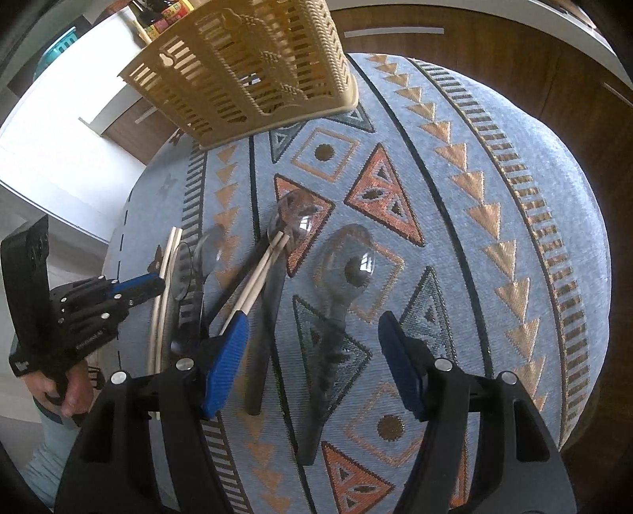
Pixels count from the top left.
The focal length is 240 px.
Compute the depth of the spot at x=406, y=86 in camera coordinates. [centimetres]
18.0 cm.
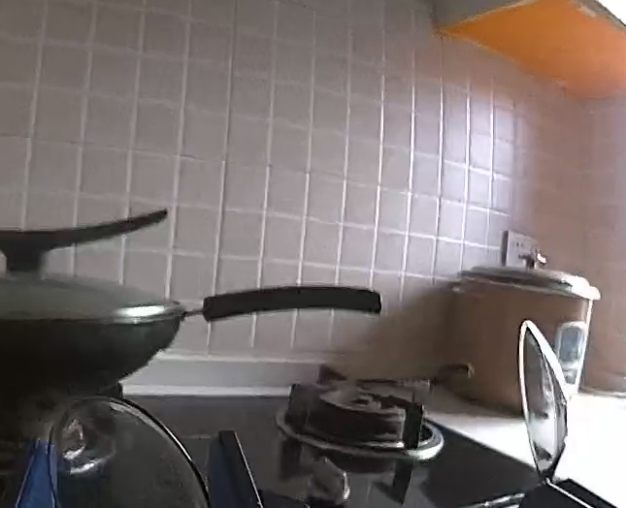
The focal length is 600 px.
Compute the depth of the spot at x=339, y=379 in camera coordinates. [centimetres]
80.5 cm.
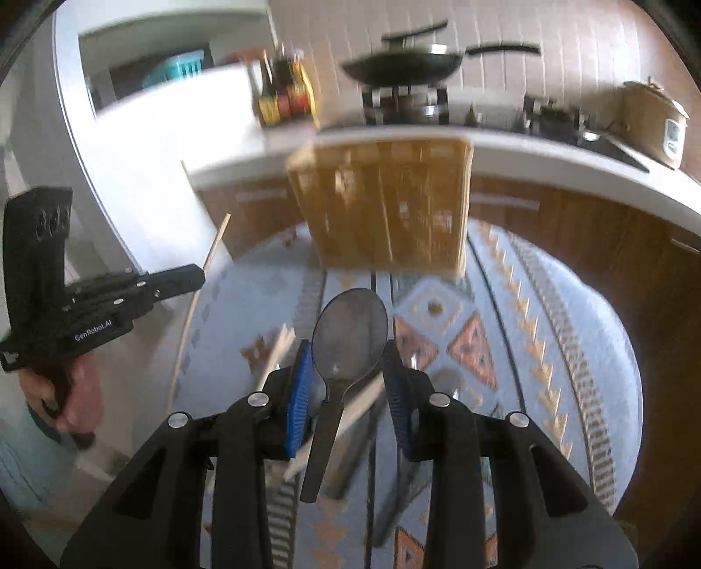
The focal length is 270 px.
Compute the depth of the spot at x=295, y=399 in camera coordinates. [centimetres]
7.9 cm.
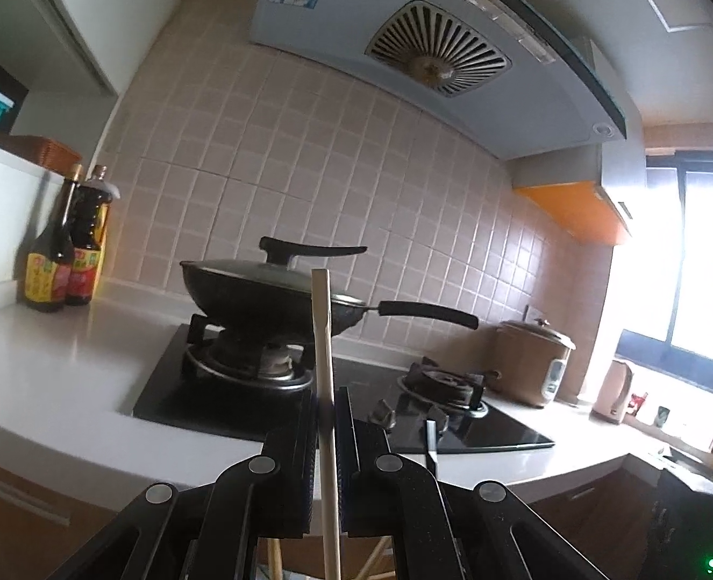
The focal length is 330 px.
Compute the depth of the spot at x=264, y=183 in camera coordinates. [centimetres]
76.6 cm.
